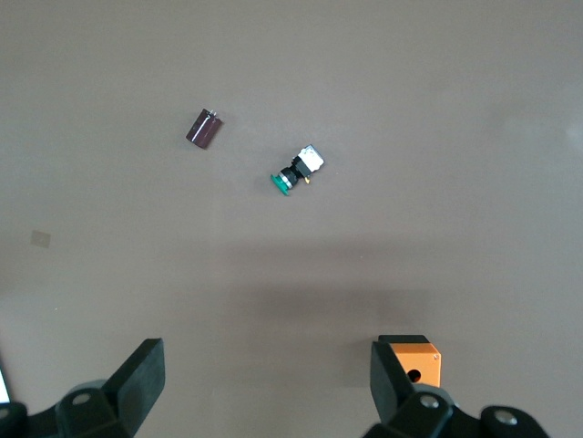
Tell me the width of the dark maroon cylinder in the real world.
34 millimetres

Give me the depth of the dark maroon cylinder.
518 millimetres

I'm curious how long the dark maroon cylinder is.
54 millimetres

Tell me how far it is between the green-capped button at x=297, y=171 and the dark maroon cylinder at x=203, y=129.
151 millimetres

